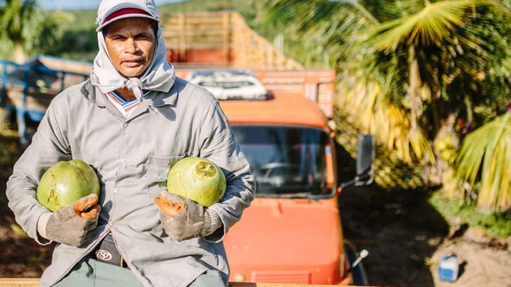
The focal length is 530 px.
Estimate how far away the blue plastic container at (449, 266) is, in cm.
571.5
